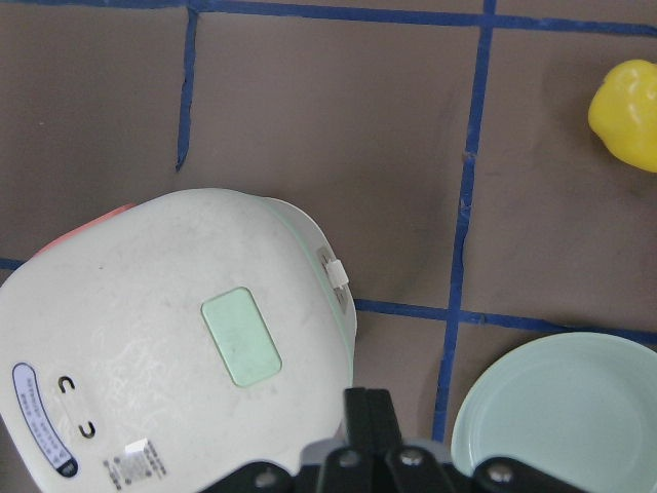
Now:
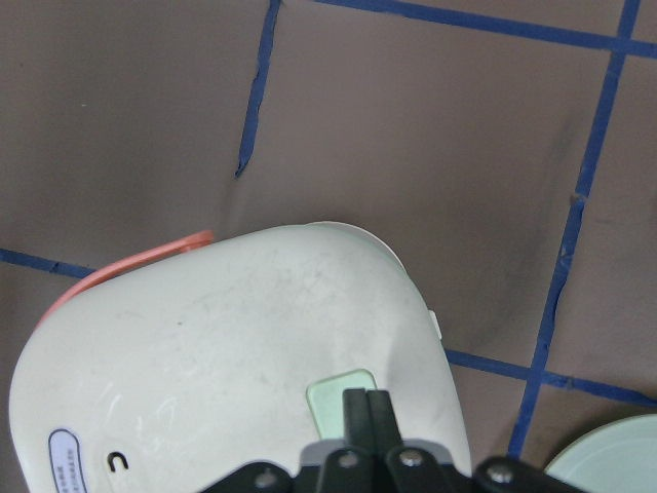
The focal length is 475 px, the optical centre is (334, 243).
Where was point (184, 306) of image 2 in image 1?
[103, 255]
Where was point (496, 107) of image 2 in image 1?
[389, 86]
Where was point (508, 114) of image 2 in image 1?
[401, 91]
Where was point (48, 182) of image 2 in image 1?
[18, 194]
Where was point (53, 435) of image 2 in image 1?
[15, 369]
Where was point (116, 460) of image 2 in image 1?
[65, 383]
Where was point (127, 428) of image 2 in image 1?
[70, 355]
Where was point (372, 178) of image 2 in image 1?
[292, 159]
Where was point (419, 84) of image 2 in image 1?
[322, 74]
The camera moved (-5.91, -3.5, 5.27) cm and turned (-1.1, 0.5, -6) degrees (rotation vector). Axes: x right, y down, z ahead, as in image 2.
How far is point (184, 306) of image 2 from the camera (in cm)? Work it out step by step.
In image 1: (103, 255)
Lens distortion: small
Corrected for the turn = (103, 255) rotated by (1.1, -0.5, 6) degrees = (98, 221)
Parallax in x = 98 − 184 = -86 px
Pixels from centre = 98 − 334 = -236 px
Depth = (focal length × move right − pixels from centre × move ahead) / parallax = (475 × (-5.91) − (-236) × 5.27) / (-86) = (-2807.25 − (-1243.72)) / (-86) = -1563.53 / (-86) = 18.2 cm
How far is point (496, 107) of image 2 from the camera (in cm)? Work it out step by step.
In image 1: (389, 86)
Lens distortion: small
Corrected for the turn = (389, 86) rotated by (1.1, -0.5, 6) degrees = (402, 82)
Parallax in x = 402 − 496 = -94 px
Pixels from centre = 402 − 334 = 68 px
Depth = (focal length × move right − pixels from centre × move ahead) / parallax = (475 × (-5.91) − 68 × 5.27) / (-94) = (-2807.25 − 358.36) / (-94) = -3165.61 / (-94) = 33.7 cm
